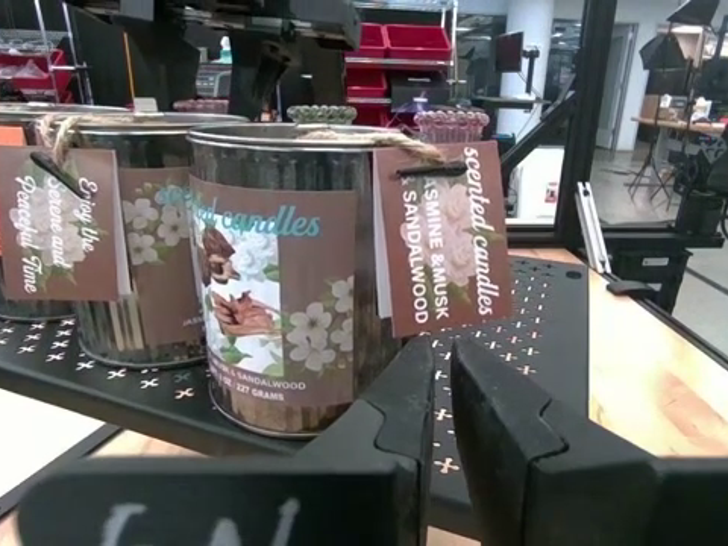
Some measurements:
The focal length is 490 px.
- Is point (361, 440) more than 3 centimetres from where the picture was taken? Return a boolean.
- True
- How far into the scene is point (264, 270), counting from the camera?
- 13.8 centimetres.
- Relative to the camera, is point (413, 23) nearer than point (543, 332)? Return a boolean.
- False
